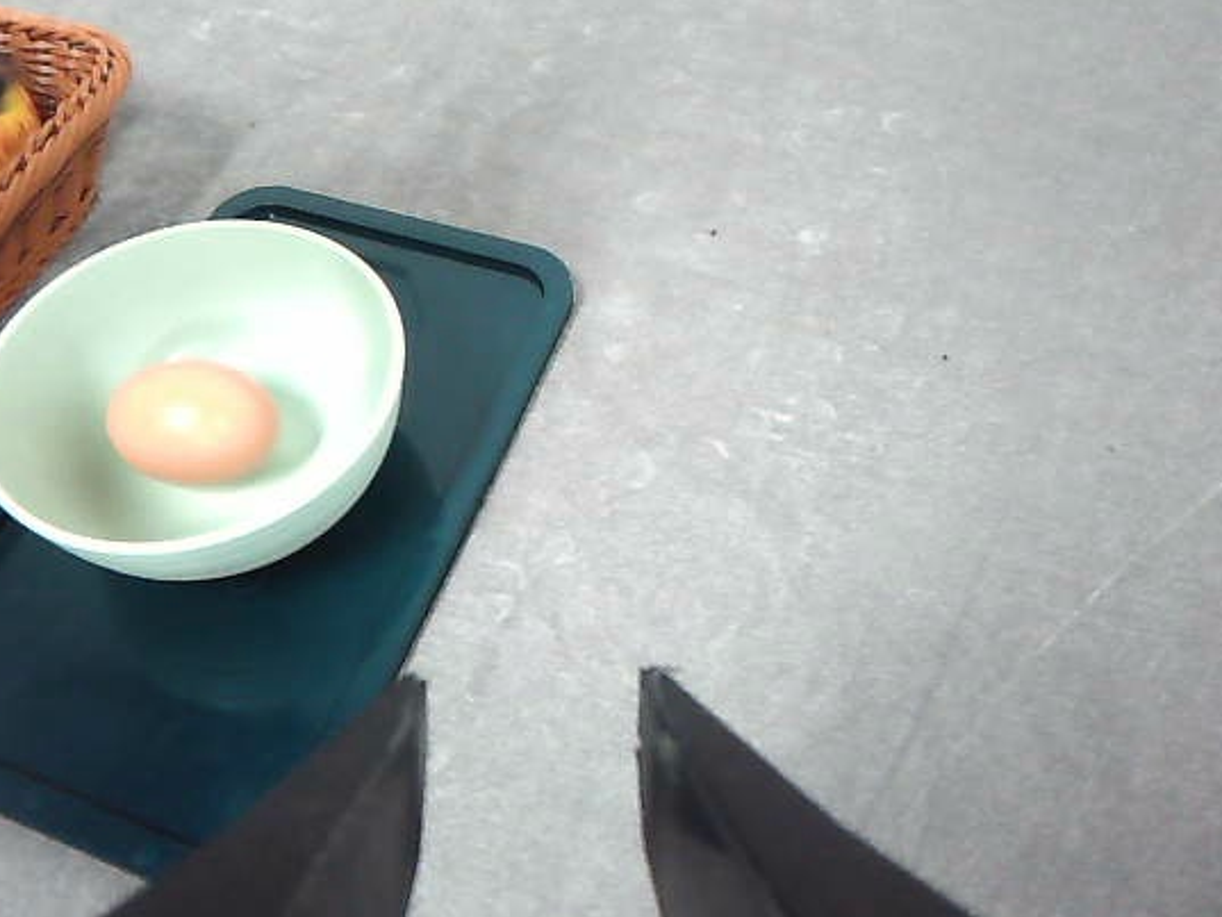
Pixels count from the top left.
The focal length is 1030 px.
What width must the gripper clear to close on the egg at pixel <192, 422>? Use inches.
2.1 in.

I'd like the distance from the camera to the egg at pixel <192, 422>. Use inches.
13.1 in.

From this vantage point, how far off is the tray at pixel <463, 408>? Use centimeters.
38.5 cm.

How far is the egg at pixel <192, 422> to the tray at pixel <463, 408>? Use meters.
0.099 m.

